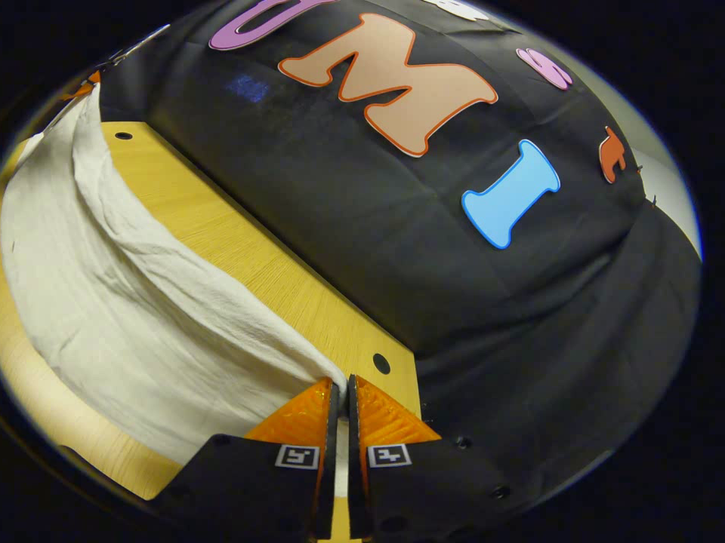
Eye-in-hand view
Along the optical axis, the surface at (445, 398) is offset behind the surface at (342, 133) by 351 millimeters.
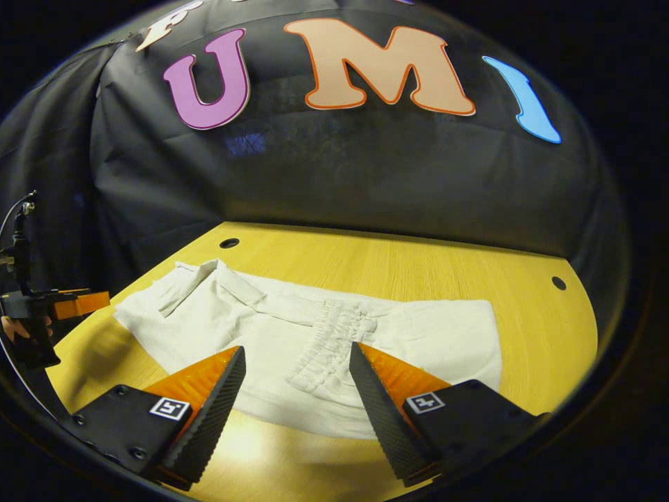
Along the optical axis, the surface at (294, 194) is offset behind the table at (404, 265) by 100 millimeters.
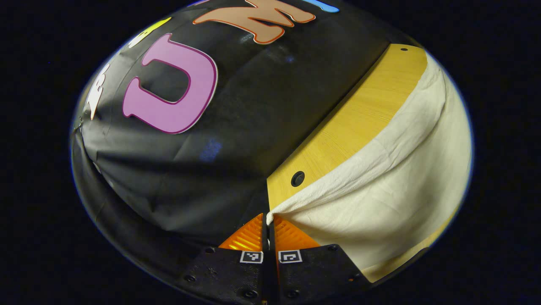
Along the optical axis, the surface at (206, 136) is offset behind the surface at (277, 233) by 260 millimeters.
